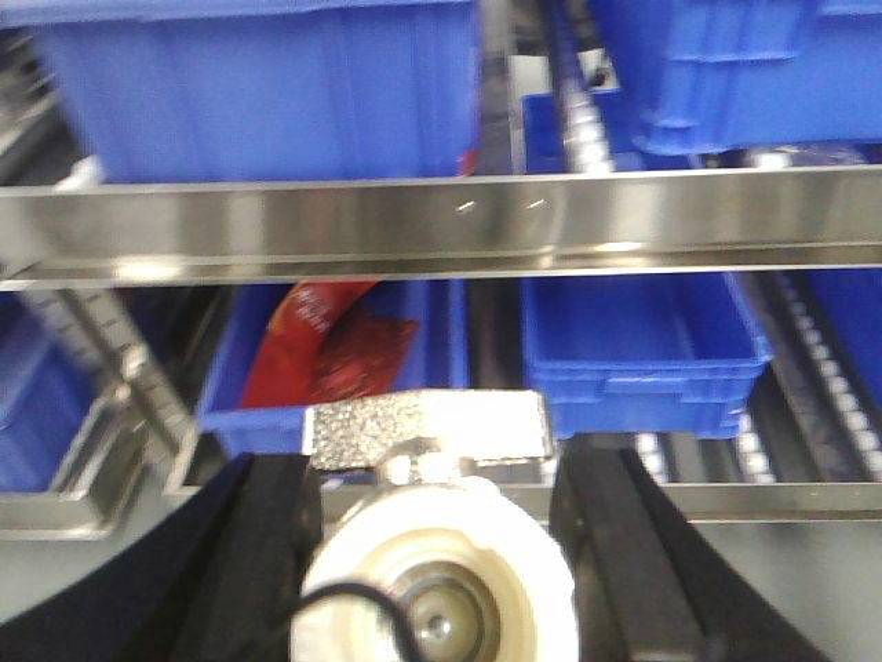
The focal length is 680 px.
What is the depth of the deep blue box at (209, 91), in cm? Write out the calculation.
Real size ≈ 32.2 cm
Edge pixels: (59, 91), (477, 91)
Size in the image = 477 - 59 = 418 px
Depth = focal length × real size / size in the image = 680 × 32.2 / 418 = 52.4 cm
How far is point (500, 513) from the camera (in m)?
0.110
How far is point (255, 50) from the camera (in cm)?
49.4
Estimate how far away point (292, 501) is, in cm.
10.1
